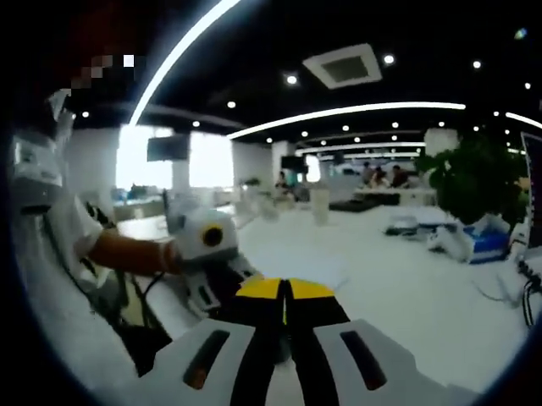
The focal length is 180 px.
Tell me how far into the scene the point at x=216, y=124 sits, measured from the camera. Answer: Close to 4.873 m.
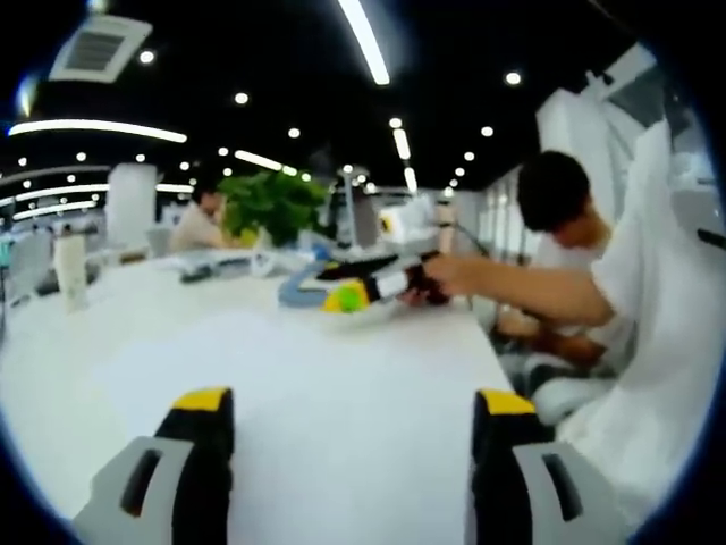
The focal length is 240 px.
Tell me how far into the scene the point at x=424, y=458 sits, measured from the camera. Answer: Close to 0.099 m.
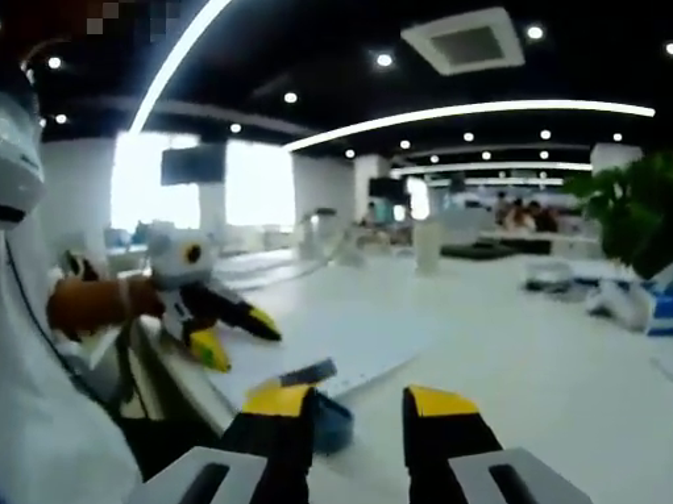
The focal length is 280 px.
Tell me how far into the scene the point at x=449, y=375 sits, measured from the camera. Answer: Close to 0.227 m.
